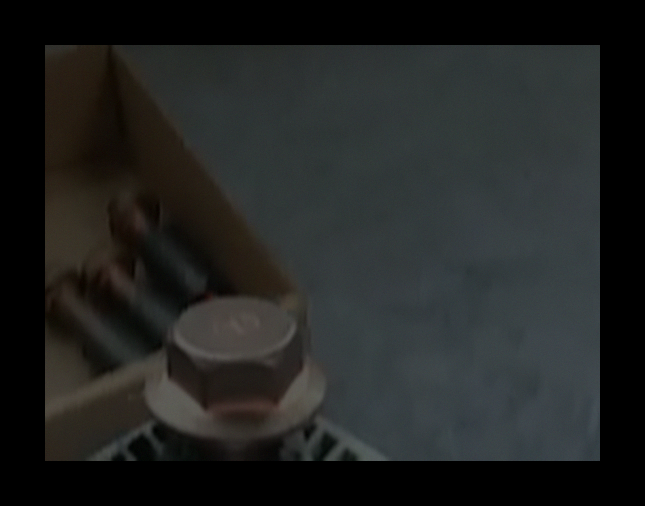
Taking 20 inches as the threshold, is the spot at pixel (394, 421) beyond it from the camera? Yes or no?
no
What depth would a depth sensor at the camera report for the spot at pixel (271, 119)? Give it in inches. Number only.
16.1
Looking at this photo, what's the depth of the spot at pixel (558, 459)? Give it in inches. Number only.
11.7
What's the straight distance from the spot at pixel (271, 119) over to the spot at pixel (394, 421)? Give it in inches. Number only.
6.3
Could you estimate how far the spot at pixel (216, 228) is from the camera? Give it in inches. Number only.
12.2
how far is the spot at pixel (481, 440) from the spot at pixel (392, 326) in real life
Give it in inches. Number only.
2.1
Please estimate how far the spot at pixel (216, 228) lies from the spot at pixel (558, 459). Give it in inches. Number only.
5.0
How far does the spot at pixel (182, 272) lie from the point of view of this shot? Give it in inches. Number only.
12.6
